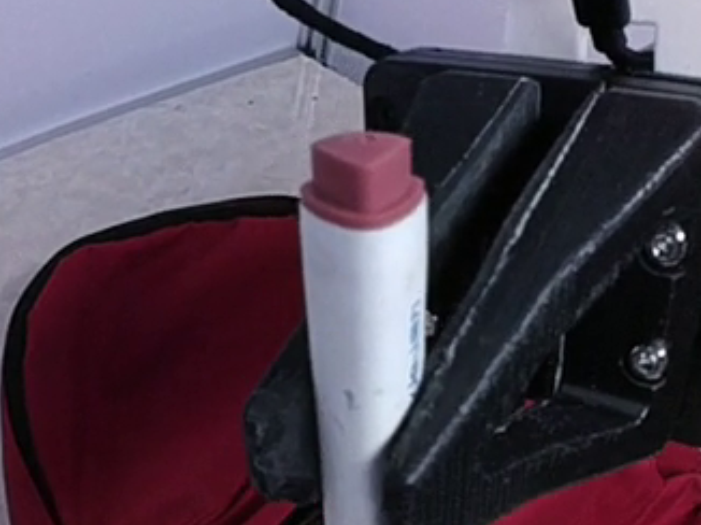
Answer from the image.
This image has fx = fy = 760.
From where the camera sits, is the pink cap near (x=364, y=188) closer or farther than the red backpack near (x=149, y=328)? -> Closer.
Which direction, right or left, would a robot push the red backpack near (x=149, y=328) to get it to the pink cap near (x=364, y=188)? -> Right.
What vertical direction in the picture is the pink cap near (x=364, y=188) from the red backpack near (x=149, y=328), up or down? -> Up.
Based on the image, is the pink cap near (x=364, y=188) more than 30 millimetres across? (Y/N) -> N.
